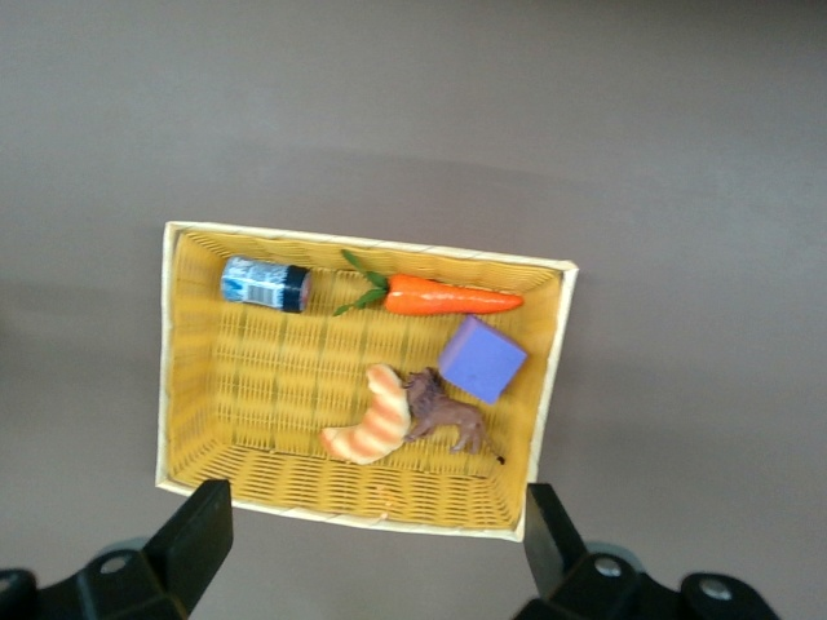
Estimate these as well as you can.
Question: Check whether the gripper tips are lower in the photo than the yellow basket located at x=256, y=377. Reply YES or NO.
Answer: YES.

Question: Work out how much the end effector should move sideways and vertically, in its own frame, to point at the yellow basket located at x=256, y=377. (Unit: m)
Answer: The gripper should go 0.163m left and 0.058m down.

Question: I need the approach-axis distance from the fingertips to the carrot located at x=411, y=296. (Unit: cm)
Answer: About 34.3cm.

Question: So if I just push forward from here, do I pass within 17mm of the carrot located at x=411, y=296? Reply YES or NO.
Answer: NO

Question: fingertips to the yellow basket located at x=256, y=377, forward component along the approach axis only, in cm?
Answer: 38.8cm ahead.

